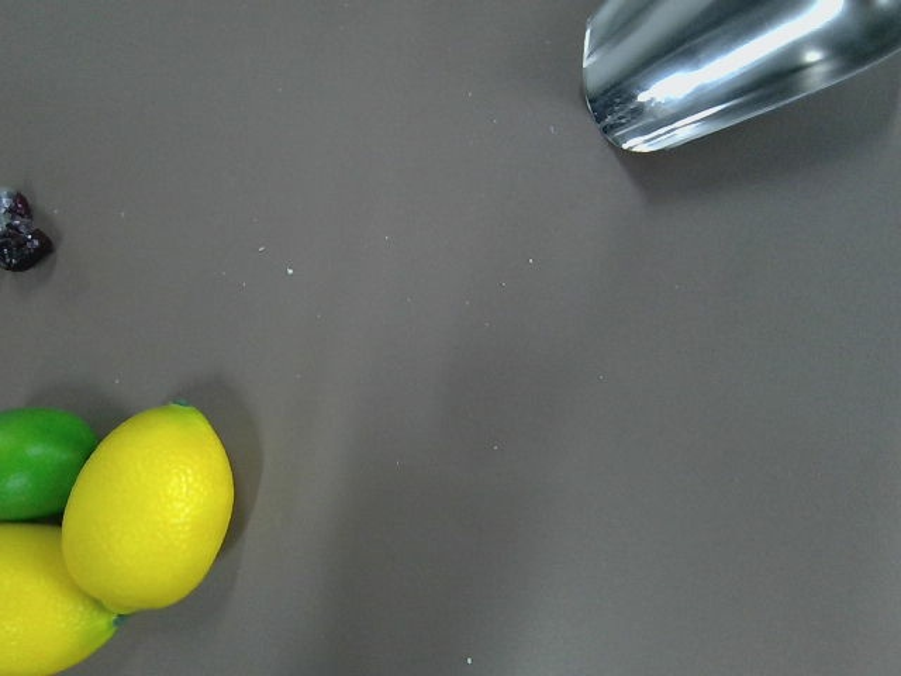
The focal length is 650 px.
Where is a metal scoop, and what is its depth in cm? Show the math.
Position in the image: (677, 71)
Opposite edges: (583, 76), (848, 76)
Size in the image = 848 - 583 = 265 px
Physical size ≈ 10.5 cm
Depth = focal length × physical size / size in the image = 650 × 10.5 / 265 = 25.8 cm
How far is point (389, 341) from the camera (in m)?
0.31
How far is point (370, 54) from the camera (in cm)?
32.9
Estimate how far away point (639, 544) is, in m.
0.28
